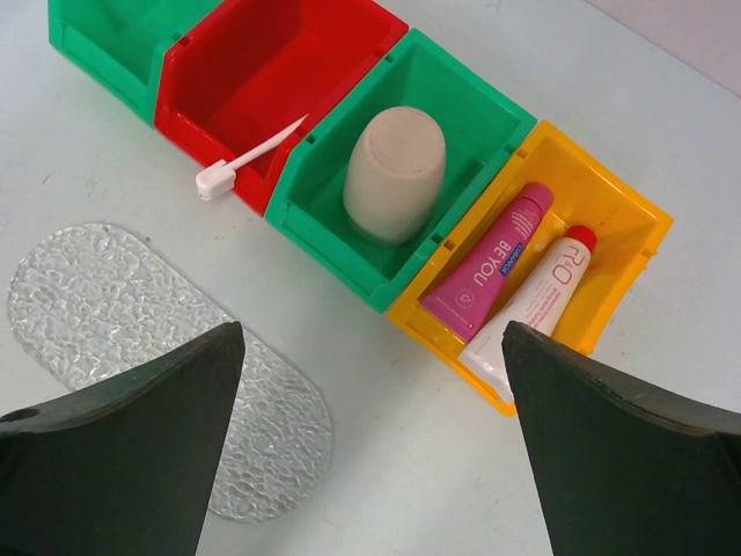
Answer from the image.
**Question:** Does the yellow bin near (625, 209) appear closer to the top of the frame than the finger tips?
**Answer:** Yes.

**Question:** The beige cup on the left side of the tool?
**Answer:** no

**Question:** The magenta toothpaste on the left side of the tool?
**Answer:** no

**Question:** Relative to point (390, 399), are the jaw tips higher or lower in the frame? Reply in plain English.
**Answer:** The jaw tips are higher in the frame.

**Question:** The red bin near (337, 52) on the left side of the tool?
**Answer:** yes

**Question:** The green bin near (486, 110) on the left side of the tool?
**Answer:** no

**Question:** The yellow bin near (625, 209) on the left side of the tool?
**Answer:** no

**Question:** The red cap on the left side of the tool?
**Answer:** no

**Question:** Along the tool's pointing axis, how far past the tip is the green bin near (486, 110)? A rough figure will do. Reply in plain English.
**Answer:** Around 9 inches to go.

